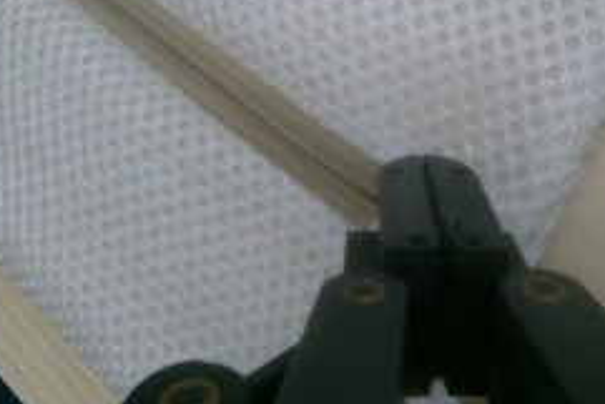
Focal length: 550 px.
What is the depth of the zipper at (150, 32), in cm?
11.9
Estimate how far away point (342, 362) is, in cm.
5.6
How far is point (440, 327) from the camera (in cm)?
7.5
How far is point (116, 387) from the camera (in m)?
0.105
